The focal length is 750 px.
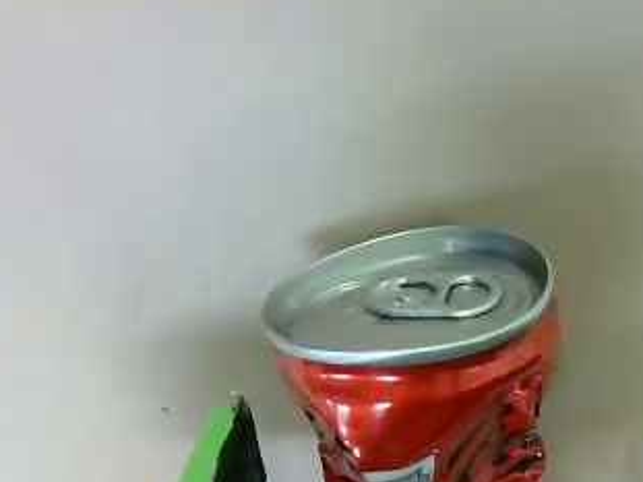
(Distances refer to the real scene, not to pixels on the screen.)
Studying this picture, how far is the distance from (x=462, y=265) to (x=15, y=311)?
10.7cm

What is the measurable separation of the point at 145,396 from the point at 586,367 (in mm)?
102

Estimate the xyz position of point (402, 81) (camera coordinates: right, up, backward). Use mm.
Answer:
(16, 31, -146)

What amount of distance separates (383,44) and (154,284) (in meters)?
0.072

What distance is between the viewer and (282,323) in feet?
0.423

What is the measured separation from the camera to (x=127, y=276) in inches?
6.48

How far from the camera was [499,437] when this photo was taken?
129 mm

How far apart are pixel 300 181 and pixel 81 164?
4.9cm

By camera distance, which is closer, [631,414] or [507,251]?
[507,251]

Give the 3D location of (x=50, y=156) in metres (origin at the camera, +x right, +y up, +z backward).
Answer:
(-0.060, 0.018, -0.158)

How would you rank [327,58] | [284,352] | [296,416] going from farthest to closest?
[296,416] → [327,58] → [284,352]

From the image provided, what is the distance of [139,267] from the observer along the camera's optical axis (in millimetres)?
164

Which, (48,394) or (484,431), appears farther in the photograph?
(48,394)

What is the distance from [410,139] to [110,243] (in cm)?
6.9

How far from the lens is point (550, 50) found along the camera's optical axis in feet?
0.459

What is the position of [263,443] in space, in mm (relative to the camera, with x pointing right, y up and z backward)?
(-15, -48, -173)

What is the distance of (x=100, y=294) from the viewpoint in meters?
0.167

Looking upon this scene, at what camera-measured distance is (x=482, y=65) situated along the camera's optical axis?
0.143 m

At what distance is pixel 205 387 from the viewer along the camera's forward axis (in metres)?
0.171

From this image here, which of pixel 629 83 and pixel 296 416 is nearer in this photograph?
pixel 629 83

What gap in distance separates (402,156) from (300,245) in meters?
0.028

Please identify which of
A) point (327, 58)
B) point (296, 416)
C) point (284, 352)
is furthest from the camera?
point (296, 416)

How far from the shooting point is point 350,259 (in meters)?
0.139
